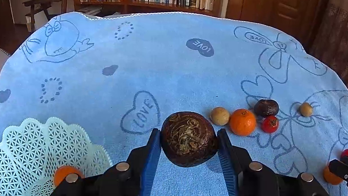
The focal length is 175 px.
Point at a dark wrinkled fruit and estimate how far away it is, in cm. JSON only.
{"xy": [266, 107], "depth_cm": 25.3}
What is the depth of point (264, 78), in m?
0.34
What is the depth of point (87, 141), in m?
0.16
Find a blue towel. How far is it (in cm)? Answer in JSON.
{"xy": [161, 62], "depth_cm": 34.4}
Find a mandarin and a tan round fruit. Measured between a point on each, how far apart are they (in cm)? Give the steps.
Mandarin: at (242, 122), depth ~ 22.5 cm
Tan round fruit: at (219, 115), depth ~ 23.9 cm
Offset in the image plane ~ 3.0 cm
Depth offset = 23.9 - 22.5 = 1.4 cm
Distance = sqrt(offset in the image plane**2 + depth offset**2) = sqrt(3.0**2 + 1.4**2) = 3.3 cm
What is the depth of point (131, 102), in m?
0.26
